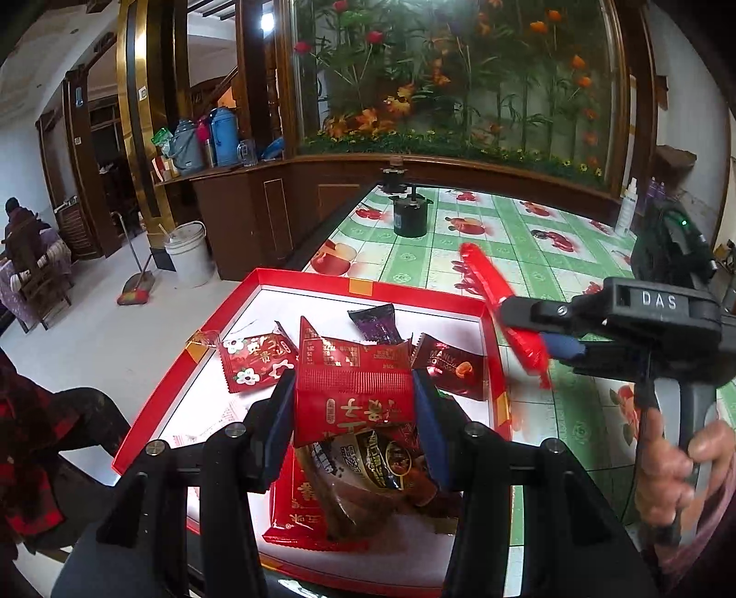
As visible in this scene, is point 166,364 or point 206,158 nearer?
point 166,364

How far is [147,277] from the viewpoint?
1804 millimetres

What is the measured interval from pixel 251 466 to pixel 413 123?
146.5 centimetres

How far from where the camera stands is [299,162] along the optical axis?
1.331m

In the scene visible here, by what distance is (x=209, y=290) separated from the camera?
1693mm

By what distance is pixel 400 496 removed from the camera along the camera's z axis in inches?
4.60

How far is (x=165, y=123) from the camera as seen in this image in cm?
131.4

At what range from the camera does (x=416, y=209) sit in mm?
427

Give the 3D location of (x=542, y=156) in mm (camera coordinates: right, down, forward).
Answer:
(955, -740, 1069)

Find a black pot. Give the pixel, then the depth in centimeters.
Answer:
[411, 219], 43.7 centimeters

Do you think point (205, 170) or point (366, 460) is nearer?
point (366, 460)

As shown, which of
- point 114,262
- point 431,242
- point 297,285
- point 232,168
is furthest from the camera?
point 114,262

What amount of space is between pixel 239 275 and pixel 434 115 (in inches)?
57.33

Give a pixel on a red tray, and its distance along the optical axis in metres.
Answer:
[495, 368], 0.212 metres

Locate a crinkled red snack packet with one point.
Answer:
(352, 391)

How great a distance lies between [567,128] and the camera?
3.055 ft

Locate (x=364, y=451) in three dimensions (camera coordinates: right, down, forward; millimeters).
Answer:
(5, 80, 137)

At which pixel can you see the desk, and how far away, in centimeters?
(515, 239), 45.1 centimeters

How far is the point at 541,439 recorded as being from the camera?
17.3cm

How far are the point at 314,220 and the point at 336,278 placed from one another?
131.1 centimetres

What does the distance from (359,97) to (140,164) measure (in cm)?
159.1
